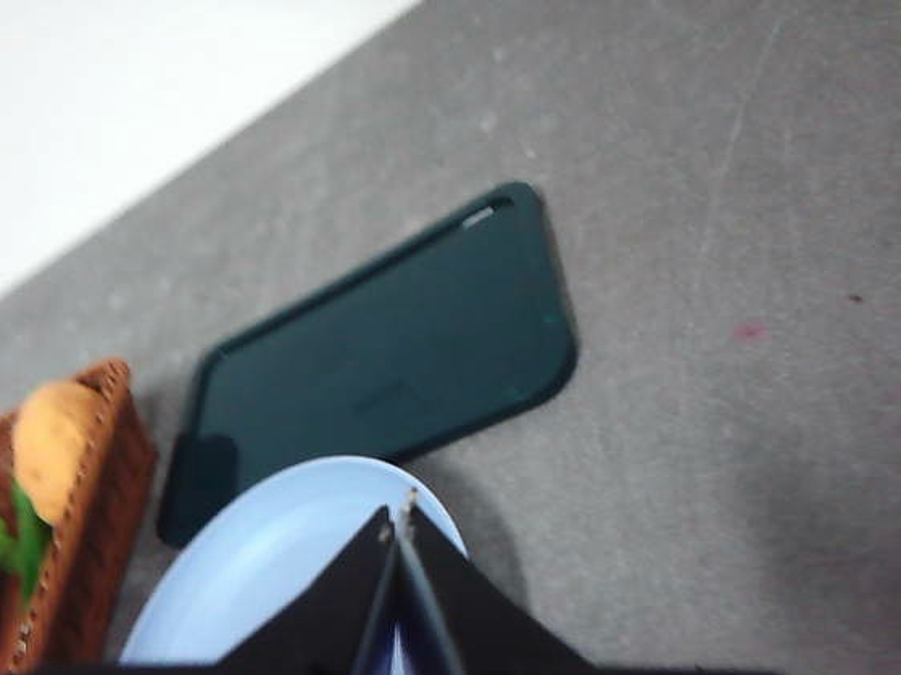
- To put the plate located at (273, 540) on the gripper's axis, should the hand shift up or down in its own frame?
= down
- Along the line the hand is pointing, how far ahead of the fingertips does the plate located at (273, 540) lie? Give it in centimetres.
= 21.1
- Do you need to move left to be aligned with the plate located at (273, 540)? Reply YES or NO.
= YES
